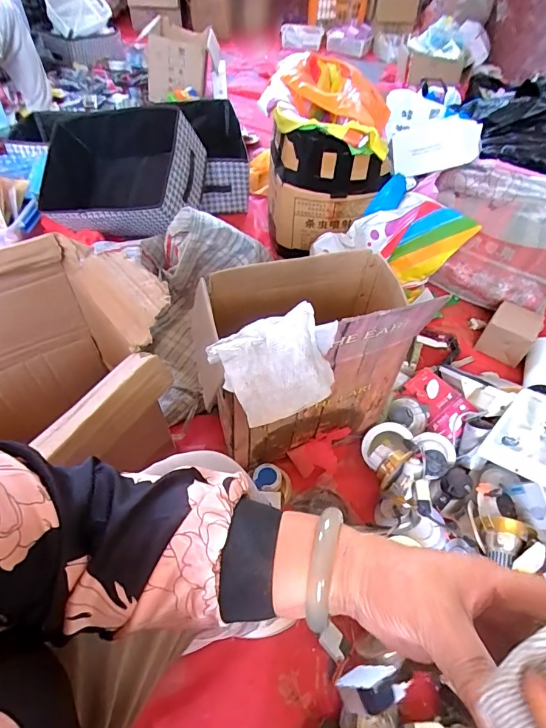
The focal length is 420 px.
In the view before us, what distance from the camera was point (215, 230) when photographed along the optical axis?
100.7cm

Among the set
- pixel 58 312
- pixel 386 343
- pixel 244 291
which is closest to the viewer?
pixel 386 343

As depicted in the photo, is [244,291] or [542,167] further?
[542,167]

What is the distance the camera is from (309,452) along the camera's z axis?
33.18 inches

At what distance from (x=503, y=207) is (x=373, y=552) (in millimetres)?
1197

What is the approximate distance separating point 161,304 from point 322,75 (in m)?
1.11

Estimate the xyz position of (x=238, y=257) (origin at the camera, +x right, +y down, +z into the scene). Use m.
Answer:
(-0.088, -0.268, 1.067)

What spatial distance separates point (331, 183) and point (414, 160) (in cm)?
32.1

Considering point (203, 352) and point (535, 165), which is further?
point (535, 165)

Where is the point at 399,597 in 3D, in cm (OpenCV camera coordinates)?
(6.7, 12.4, 22.5)

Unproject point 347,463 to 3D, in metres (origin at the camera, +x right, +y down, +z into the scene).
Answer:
(0.160, 0.214, 0.910)

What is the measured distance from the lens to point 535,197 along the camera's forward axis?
112.3cm

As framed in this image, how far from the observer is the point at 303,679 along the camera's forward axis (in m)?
0.66

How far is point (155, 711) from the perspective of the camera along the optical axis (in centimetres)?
63.0

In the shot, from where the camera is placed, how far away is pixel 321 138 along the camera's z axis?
3.261ft

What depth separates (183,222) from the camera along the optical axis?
1014mm

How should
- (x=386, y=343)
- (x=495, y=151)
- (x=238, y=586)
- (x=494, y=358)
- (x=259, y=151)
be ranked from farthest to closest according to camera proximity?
(x=259, y=151)
(x=495, y=151)
(x=494, y=358)
(x=386, y=343)
(x=238, y=586)

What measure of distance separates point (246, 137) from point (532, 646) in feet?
6.17

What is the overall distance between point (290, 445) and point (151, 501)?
569mm

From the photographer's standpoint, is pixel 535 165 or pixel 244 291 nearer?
pixel 244 291

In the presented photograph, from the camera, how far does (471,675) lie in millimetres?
195

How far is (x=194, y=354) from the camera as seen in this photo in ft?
3.44

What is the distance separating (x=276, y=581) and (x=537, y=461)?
27.68 inches
